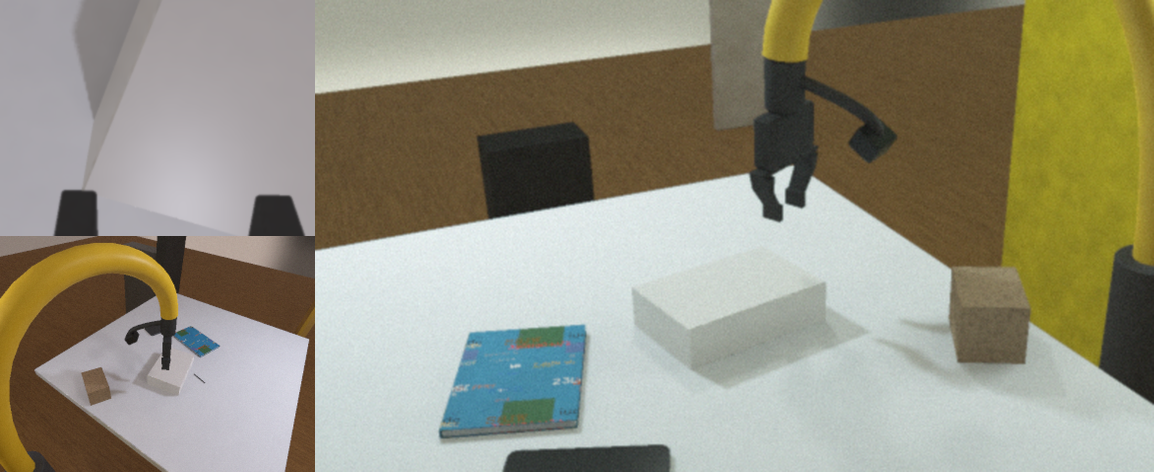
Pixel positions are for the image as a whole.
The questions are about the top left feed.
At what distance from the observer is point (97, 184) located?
21.4cm

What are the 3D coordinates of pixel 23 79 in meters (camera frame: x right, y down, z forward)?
(-0.061, -0.017, 0.242)

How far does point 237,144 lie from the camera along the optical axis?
7.94 inches

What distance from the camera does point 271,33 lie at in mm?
175

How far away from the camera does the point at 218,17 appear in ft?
0.563

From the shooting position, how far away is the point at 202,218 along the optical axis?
225mm

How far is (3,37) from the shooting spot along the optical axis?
0.230m

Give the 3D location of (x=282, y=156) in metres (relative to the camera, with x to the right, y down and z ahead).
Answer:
(0.045, 0.014, 0.205)

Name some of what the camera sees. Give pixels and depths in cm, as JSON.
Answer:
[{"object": "box", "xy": [293, 82], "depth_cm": 18.6}]

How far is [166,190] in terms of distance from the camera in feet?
0.707

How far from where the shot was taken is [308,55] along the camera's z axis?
0.180 meters
